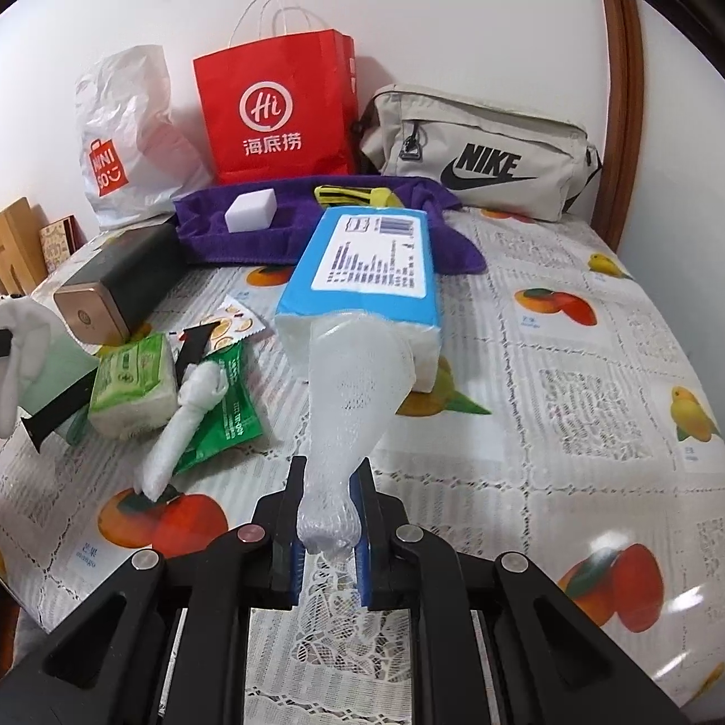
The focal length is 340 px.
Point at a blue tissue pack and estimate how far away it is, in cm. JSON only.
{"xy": [368, 268], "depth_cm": 19.7}
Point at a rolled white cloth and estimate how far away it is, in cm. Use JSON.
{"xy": [187, 419], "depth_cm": 17.5}
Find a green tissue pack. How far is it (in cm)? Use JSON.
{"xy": [134, 385], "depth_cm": 17.8}
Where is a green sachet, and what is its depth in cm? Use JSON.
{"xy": [228, 424], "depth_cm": 18.6}
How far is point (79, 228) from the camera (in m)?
0.705
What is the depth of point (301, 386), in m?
0.215
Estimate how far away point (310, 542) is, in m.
0.083
